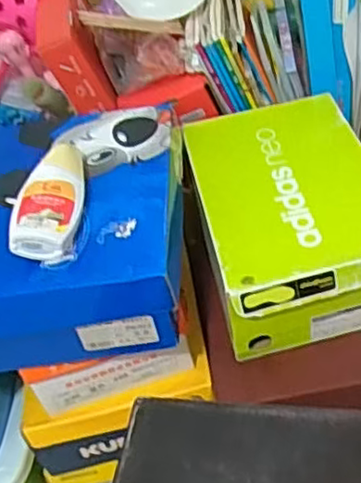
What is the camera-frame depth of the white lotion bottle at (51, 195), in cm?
61.1
